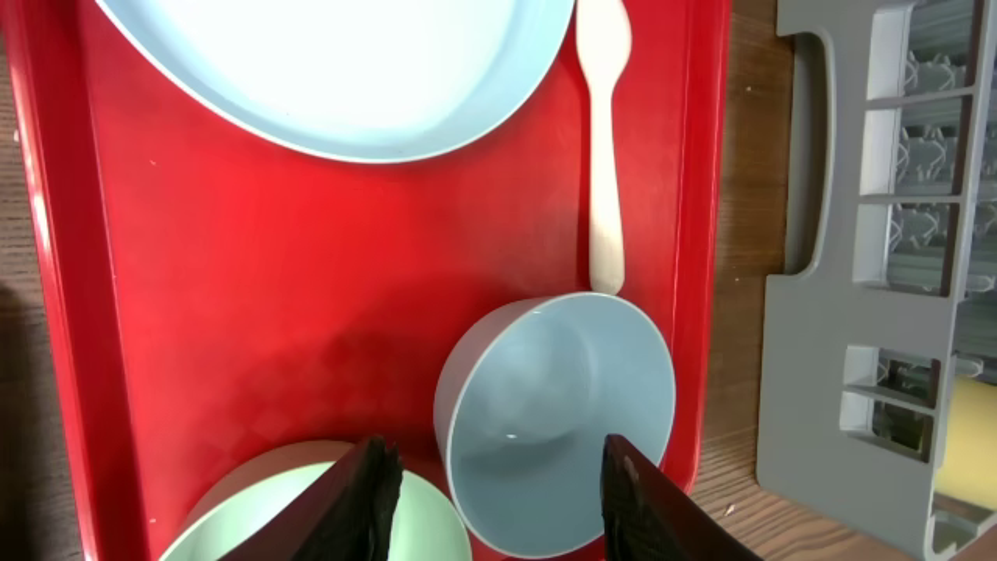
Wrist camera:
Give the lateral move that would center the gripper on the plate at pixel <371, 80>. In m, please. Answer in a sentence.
The lateral move that lines the hand up with the plate at pixel <371, 80> is 0.050 metres to the left.
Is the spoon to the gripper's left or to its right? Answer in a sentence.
From the hand's current position, the spoon is to the right.
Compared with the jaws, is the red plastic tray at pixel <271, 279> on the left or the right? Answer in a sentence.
Relative to the end effector, the red plastic tray falls on the left.
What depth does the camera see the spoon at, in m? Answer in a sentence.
The spoon sits 0.244 metres from the camera.
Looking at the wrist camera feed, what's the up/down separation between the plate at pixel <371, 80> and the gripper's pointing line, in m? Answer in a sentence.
In the eye-in-hand camera, the up/down gap between the gripper's aim and the plate at pixel <371, 80> is 0.056 metres up.
